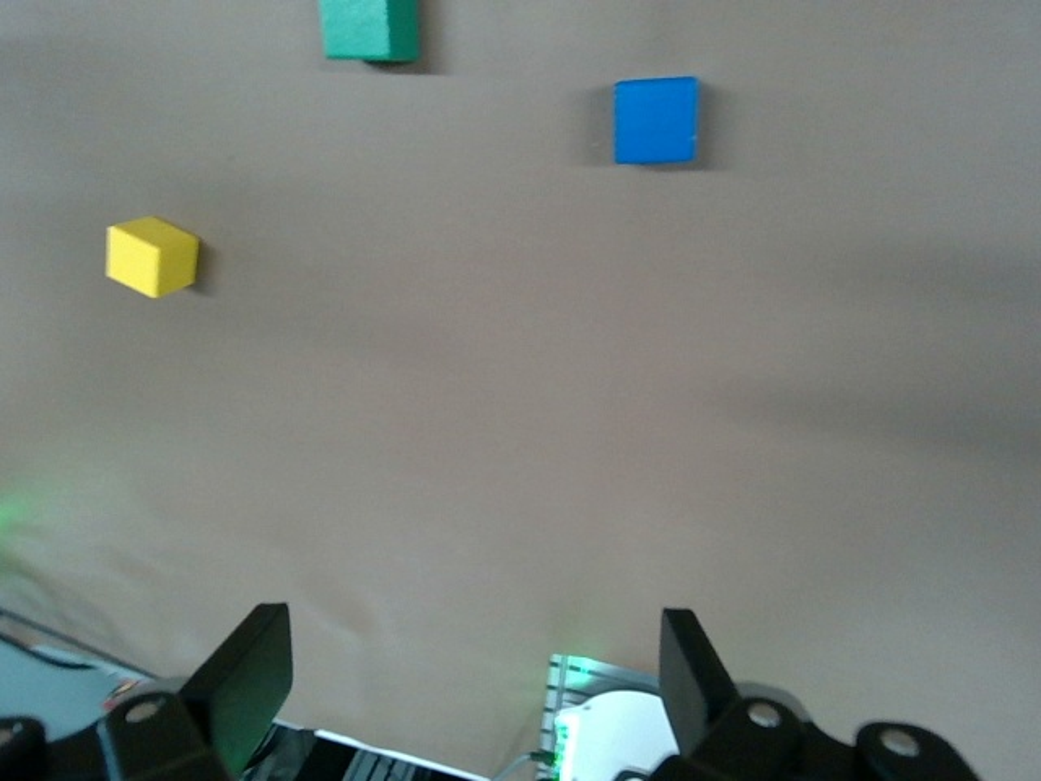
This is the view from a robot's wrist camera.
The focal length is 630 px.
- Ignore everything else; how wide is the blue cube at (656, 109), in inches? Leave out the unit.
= 2.0
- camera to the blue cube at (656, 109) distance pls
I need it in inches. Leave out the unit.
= 15.4
